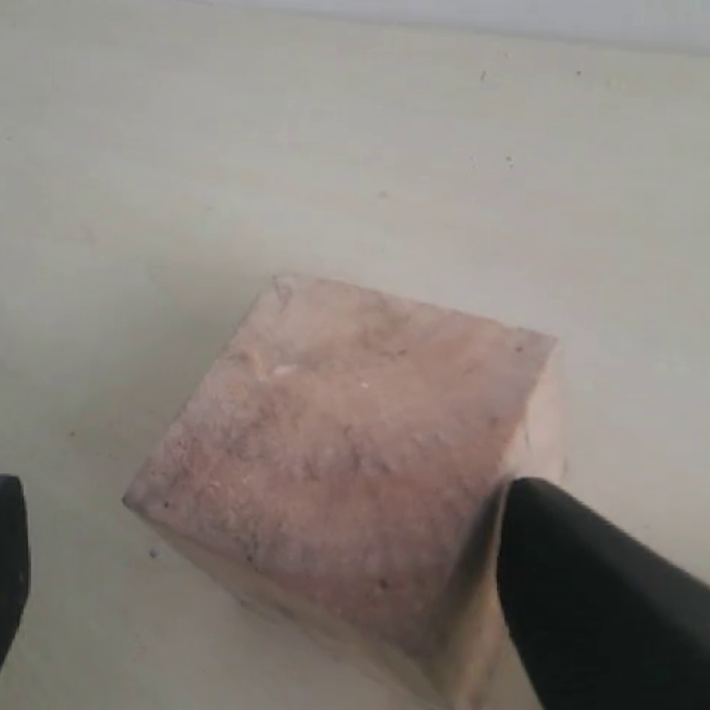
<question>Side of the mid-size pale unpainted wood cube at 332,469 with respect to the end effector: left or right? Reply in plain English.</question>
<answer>For alignment with the mid-size pale unpainted wood cube at 332,469, the direction of travel is right.</answer>
